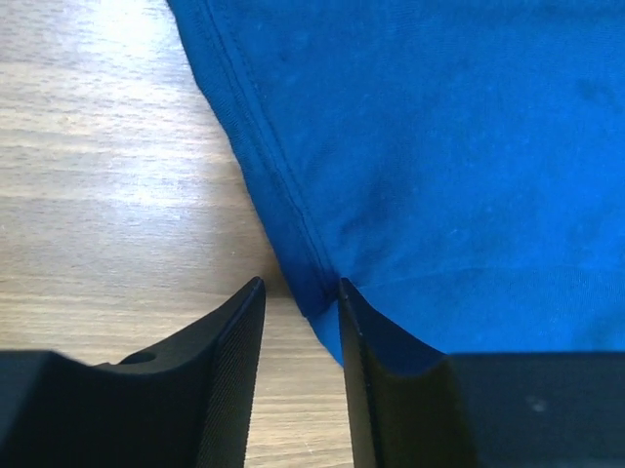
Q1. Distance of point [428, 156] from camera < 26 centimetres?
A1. yes

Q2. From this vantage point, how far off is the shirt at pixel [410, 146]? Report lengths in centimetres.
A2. ~13.4 centimetres

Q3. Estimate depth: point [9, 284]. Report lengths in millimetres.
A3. ~141 millimetres

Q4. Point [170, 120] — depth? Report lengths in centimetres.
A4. ~12.3 centimetres

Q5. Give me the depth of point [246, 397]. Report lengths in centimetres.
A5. ~10.8 centimetres

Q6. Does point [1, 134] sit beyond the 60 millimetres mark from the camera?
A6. yes

